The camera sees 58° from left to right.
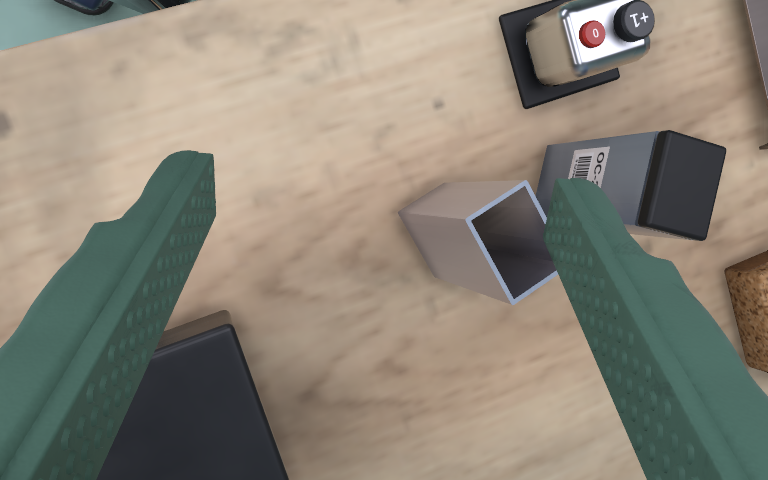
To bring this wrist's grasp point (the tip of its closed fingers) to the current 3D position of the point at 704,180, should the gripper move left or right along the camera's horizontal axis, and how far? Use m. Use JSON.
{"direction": "right", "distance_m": 0.130}

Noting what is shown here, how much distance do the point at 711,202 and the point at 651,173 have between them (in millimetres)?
28

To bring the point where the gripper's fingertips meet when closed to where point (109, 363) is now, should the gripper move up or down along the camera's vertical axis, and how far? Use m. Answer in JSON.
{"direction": "down", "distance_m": 0.028}

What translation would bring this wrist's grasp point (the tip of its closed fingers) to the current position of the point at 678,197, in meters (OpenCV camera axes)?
(0.119, -0.007, 0.109)

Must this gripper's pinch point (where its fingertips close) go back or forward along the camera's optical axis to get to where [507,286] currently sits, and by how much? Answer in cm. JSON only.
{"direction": "forward", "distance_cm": 11.8}

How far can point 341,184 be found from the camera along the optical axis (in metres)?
0.340

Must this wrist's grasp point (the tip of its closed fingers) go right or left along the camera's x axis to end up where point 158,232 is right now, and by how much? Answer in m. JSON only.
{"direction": "left", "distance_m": 0.041}

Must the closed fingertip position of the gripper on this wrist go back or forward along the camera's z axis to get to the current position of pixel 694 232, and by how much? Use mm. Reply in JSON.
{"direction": "forward", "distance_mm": 112}

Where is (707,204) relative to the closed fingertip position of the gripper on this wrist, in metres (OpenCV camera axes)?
(0.132, -0.004, 0.113)

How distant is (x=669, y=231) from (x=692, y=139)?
0.125 ft

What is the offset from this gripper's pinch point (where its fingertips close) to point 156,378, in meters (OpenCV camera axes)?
(-0.094, 0.068, 0.116)

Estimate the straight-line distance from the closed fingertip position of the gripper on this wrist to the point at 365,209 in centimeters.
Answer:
17.7

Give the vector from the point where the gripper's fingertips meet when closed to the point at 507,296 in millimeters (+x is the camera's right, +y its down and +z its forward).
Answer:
(48, 33, 101)

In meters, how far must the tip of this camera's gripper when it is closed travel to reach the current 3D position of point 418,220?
0.155

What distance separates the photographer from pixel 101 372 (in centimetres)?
9.7

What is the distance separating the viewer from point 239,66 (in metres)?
0.323

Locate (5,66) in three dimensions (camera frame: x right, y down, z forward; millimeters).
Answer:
(-163, -75, 297)

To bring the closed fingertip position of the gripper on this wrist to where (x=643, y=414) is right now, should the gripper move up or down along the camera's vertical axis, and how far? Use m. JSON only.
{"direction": "down", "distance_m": 0.038}

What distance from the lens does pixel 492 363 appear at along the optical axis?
0.369 metres

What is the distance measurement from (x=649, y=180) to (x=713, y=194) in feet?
0.092
